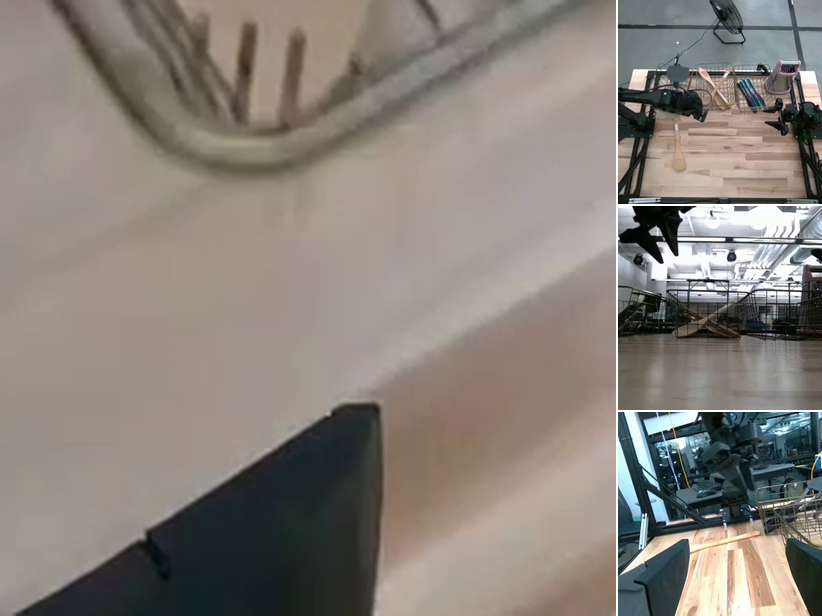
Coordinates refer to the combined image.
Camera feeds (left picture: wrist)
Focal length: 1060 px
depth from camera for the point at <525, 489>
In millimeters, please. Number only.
292
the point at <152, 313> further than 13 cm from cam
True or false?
true
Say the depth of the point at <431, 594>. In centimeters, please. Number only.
29.0
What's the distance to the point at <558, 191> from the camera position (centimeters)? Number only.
29.6
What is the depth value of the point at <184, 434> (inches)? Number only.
11.4
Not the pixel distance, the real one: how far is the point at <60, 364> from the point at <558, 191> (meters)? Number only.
0.142
